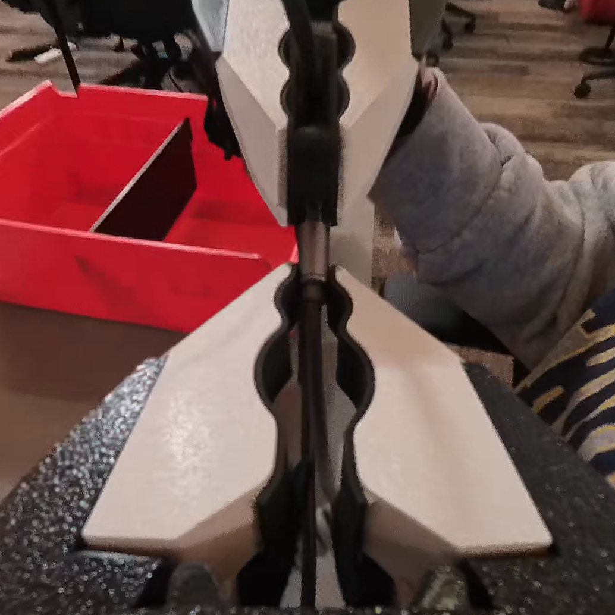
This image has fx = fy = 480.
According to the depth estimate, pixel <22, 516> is 6.6 centimetres from the camera.
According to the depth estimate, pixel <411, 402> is 8.5 centimetres from the camera.
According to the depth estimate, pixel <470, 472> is 7.2 centimetres from the camera.
